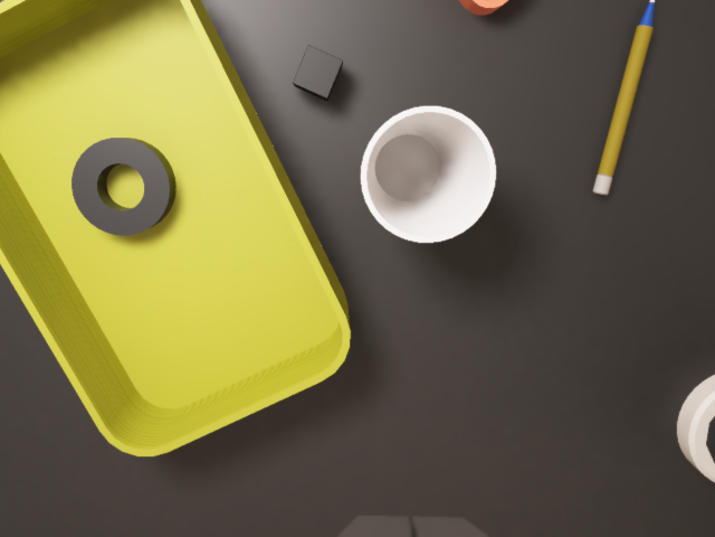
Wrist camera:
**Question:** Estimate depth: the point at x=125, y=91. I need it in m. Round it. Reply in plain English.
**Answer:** In this image, the depth of the point at x=125, y=91 is roughly 0.45 m.

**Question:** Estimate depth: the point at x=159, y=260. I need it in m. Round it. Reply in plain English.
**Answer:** In this image, the depth of the point at x=159, y=260 is roughly 0.47 m.

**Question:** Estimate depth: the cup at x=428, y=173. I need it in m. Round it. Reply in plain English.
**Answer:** In this image, the depth of the cup at x=428, y=173 is roughly 0.46 m.

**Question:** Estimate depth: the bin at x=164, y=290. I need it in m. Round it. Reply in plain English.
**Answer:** In this image, the depth of the bin at x=164, y=290 is roughly 0.47 m.

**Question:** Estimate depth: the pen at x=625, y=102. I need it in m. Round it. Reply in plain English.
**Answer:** In this image, the depth of the pen at x=625, y=102 is roughly 0.45 m.

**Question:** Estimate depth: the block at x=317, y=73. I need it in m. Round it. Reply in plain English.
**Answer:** In this image, the depth of the block at x=317, y=73 is roughly 0.42 m.

